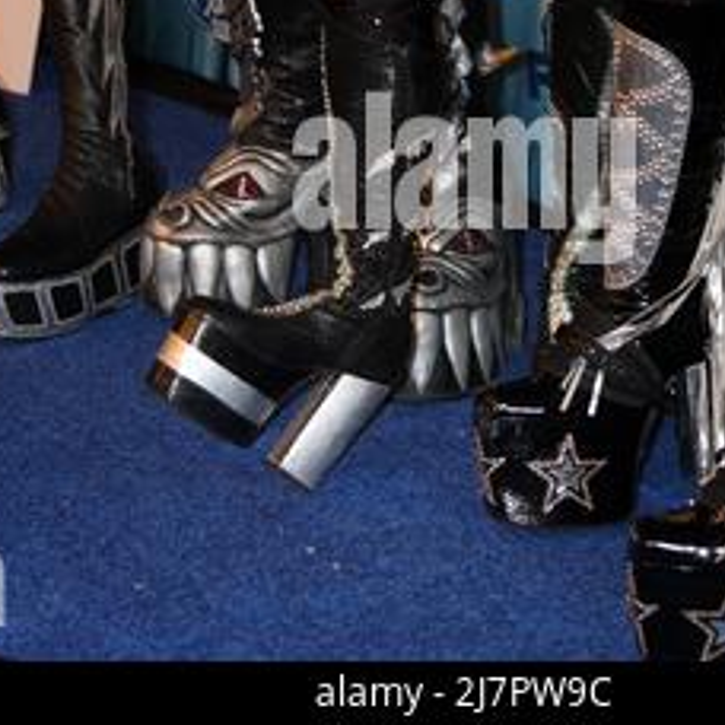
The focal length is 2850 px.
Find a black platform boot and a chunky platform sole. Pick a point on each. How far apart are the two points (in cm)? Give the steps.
Black platform boot: pixel (653, 271), depth ≈ 269.0 cm
Chunky platform sole: pixel (262, 399), depth ≈ 287.2 cm
Offset across the image ≈ 40.5 cm
Depth offset = 287.2 - 269.0 = 18.2 cm
Distance = sqrt(offset across the image^2 + depth offset^2) = sqrt(40.5^2 + 18.2^2) = 44.4 cm
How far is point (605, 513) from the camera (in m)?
2.791
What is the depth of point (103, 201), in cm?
332.3
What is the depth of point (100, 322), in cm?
330.3
